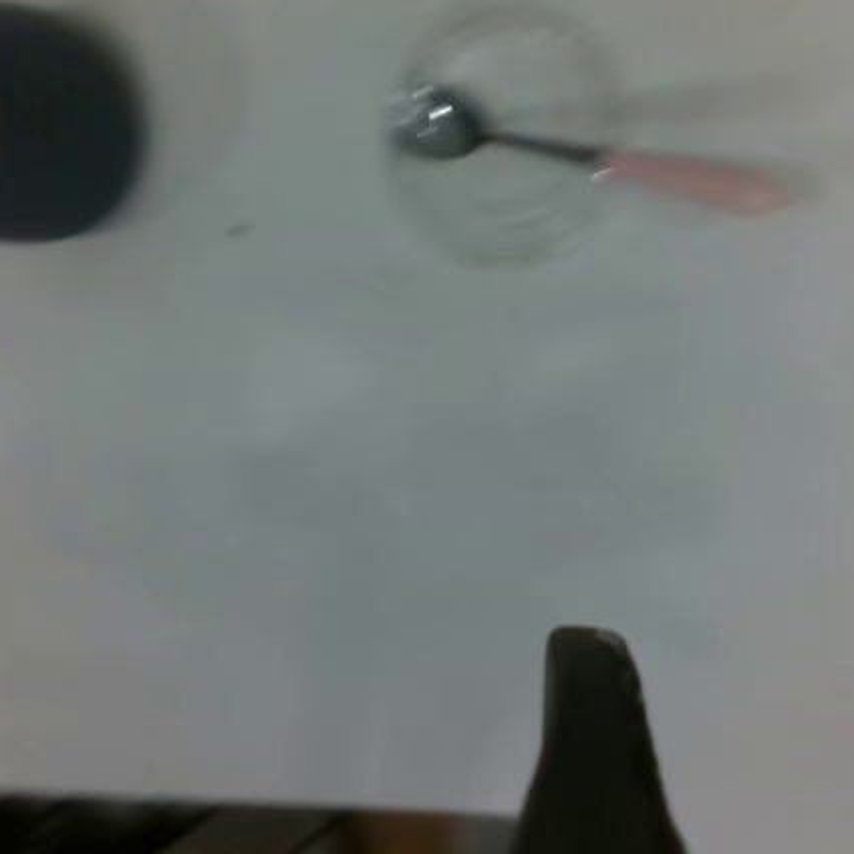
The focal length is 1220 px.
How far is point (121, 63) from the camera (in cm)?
50.4
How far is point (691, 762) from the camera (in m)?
0.433
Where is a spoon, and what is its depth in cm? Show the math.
Pixel: (438, 123)
Edge pixels: (396, 115), (780, 185)
Span in the image = √((780 - 396)² + (185 - 115)²) = 390 px
Physical span ≈ 13.9 cm
Distance = focal length · physical span / span in the image = 1220 · 13.9 / 390 = 43.5 cm
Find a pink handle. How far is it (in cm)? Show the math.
Pixel: (738, 190)
Edge pixels: (610, 161), (789, 201)
Span in the image = √((789 - 610)² + (201 - 161)²) = 183 px
Physical span ≈ 6.0 cm
Distance = focal length · physical span / span in the image = 1220 · 6.0 / 183 = 40.0 cm
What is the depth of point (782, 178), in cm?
39.5
